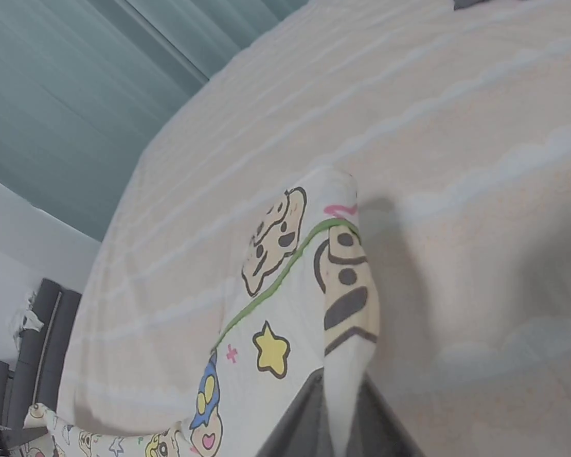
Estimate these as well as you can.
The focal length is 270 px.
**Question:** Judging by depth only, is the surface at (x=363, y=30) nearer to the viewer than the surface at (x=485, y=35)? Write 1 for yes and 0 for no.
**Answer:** 0

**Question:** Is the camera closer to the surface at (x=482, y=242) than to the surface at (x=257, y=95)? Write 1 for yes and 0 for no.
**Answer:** 1

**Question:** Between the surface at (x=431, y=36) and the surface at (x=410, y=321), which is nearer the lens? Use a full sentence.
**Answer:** Checking the surface at (x=410, y=321) against the surface at (x=431, y=36), the one with less depth is the surface at (x=410, y=321).

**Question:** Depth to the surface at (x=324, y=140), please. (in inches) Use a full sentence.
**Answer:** Measured from the camera, the surface at (x=324, y=140) is 8.2in away.

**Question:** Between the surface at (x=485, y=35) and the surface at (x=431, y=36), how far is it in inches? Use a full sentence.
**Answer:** The surface at (x=431, y=36) and the surface at (x=485, y=35) are 2.2in apart.

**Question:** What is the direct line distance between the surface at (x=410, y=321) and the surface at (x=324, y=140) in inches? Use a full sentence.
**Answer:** distance from the surface at (x=410, y=321) to the surface at (x=324, y=140) is roughly 6.2in

